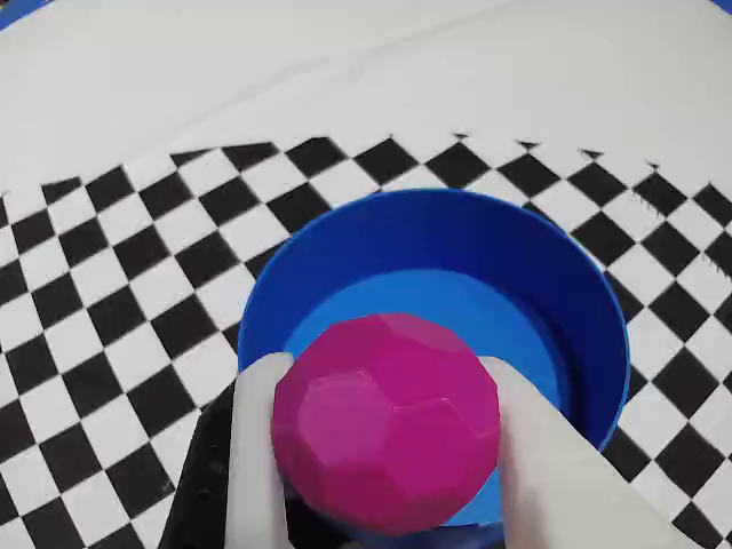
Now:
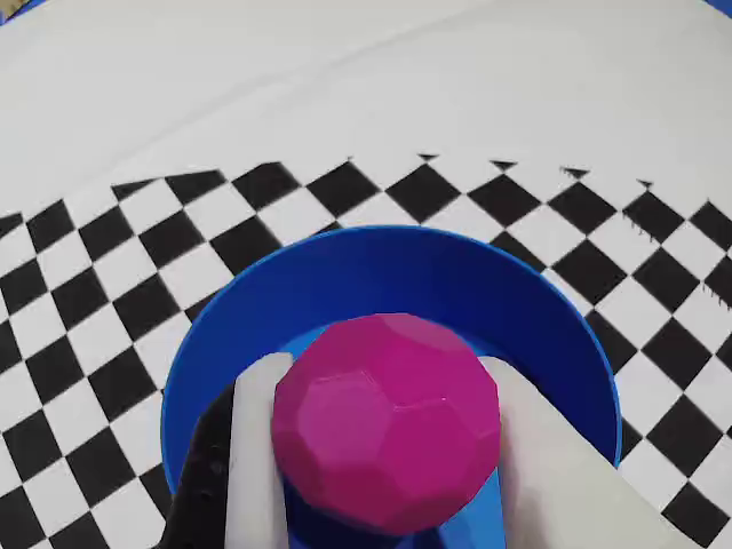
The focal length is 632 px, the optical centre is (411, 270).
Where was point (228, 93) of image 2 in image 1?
[277, 74]
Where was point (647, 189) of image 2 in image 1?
[655, 170]
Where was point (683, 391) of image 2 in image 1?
[684, 344]
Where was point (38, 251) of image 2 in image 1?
[98, 210]
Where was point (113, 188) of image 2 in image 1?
[172, 156]
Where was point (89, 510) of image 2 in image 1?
[148, 441]
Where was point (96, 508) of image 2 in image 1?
[156, 438]
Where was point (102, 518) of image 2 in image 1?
[161, 448]
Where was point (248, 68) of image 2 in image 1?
[295, 53]
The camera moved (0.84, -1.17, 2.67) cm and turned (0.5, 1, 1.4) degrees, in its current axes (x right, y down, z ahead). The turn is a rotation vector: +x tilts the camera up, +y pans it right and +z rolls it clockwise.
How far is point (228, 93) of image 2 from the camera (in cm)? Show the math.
In image 1: (277, 74)
Lens distortion: too large to triangulate
Depth ≈ 24.7 cm
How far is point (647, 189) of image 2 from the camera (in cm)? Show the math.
In image 1: (655, 170)
Lens distortion: too large to triangulate
Depth ≈ 22.1 cm
